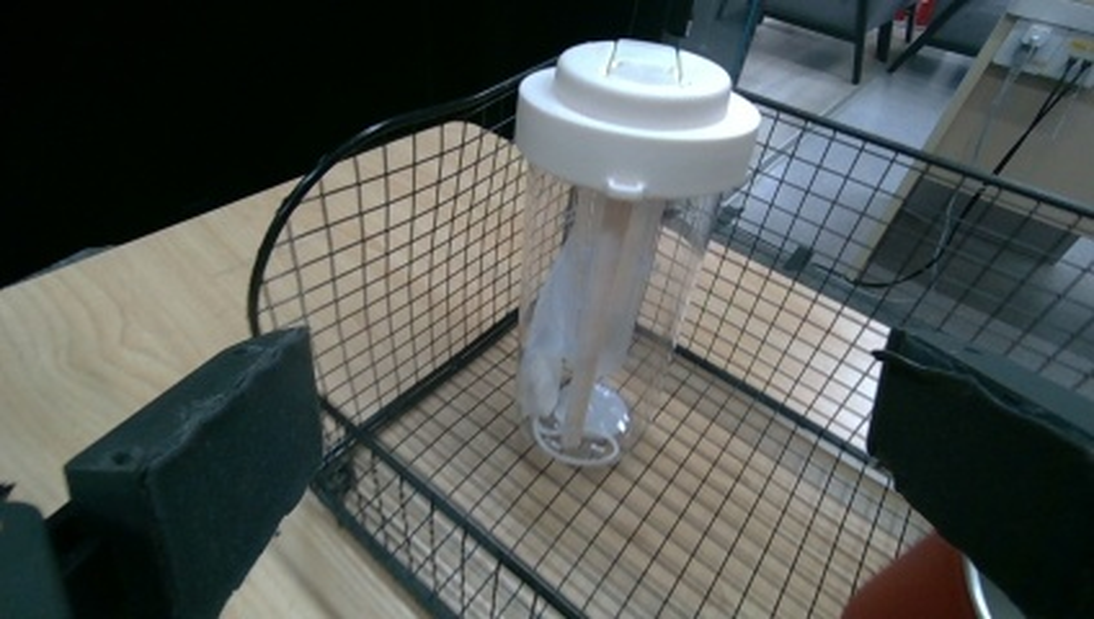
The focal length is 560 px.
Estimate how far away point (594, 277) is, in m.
0.201
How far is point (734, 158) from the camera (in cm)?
17.7
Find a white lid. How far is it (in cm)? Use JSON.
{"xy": [636, 122], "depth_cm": 16.8}
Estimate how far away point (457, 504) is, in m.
0.265
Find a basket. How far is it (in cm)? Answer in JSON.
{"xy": [746, 519], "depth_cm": 27.1}
